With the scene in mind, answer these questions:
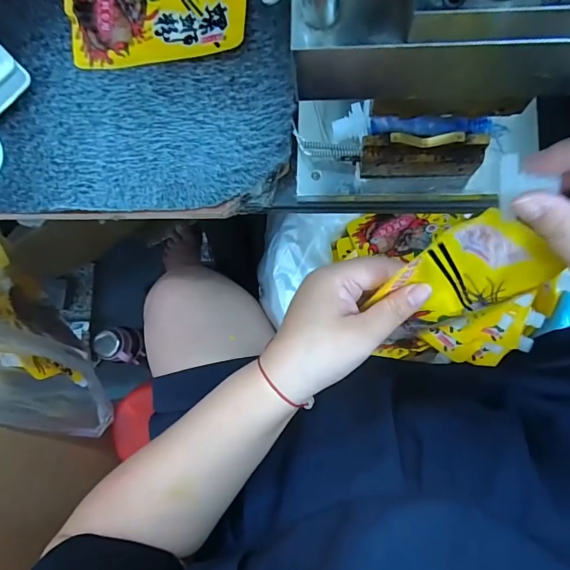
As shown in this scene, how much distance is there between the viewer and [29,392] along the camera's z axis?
2.327ft

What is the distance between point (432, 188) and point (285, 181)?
13.9cm

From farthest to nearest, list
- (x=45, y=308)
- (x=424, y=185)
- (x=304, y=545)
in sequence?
(x=45, y=308), (x=424, y=185), (x=304, y=545)

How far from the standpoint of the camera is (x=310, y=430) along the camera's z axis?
37.2cm

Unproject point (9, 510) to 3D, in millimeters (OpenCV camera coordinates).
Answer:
(-426, 350, 632)

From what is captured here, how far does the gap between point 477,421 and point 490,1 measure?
343 mm

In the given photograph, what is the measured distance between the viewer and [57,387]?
749 mm

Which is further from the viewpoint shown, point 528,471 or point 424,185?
point 424,185

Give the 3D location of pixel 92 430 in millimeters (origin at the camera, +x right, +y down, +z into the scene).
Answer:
(-334, 256, 717)

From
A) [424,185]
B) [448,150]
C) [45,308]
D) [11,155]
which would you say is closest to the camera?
[448,150]

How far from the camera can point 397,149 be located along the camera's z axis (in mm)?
353

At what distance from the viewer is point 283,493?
1.086 feet

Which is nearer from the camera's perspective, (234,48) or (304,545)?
(304,545)

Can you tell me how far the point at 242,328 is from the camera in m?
0.504

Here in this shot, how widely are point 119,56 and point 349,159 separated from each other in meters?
0.253

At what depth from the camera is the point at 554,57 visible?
0.245 meters

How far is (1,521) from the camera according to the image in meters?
0.619

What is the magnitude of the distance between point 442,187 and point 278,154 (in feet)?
0.501

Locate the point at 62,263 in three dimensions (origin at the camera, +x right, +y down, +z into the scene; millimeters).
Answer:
(-551, -49, 1053)

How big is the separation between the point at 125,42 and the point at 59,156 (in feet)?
0.429

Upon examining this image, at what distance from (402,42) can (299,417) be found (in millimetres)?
304

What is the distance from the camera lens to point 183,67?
1.399 ft

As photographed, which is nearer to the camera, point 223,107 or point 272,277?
point 223,107
